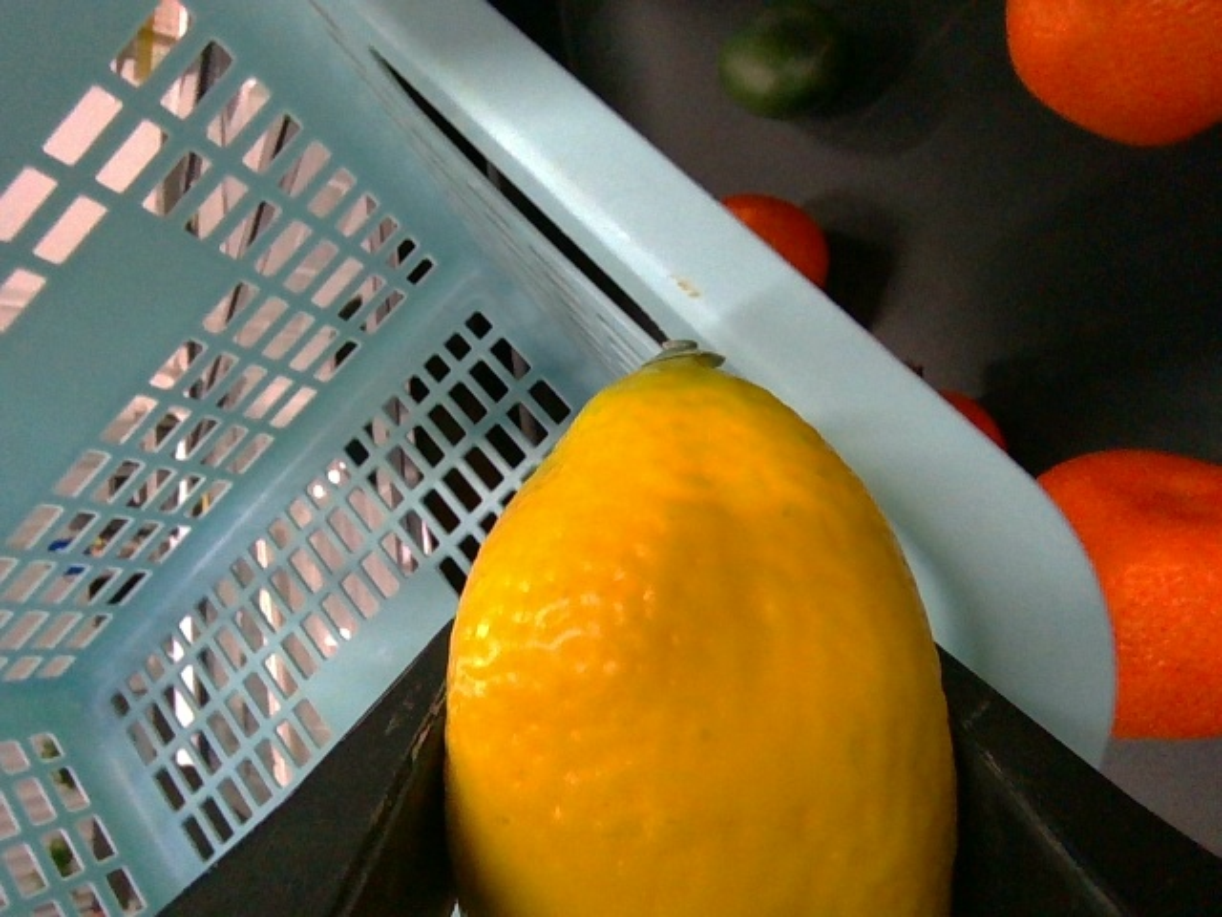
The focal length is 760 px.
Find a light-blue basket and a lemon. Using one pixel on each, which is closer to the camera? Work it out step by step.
Light-blue basket: at (230, 383), depth ~ 28.6 cm
Lemon: at (697, 669), depth ~ 6.3 cm
Compare the depths: 6.3 < 28.6
Closer: lemon
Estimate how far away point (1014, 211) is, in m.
0.328
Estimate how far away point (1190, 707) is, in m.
0.219
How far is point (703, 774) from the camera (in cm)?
6.2
